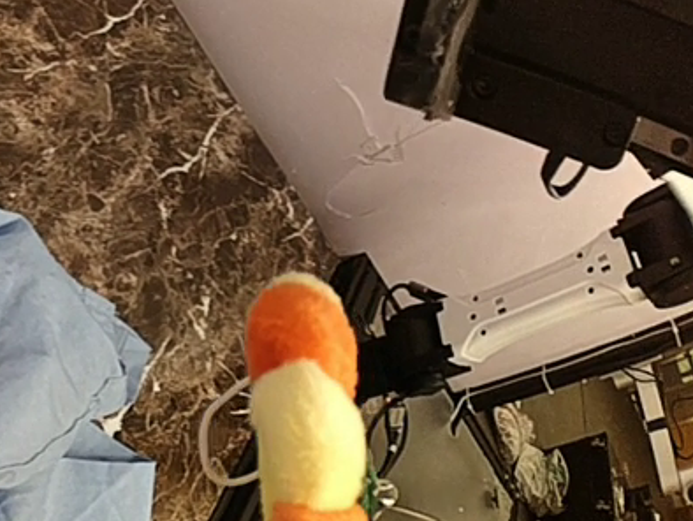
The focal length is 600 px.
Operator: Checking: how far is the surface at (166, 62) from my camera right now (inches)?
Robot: 23.6 in
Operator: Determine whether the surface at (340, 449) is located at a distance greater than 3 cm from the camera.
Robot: yes
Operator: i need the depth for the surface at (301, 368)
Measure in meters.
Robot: 0.063 m
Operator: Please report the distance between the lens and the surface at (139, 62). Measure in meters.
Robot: 0.560 m
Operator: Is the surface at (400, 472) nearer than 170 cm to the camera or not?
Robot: yes
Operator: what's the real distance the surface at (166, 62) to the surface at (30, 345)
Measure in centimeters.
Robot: 43.2 cm
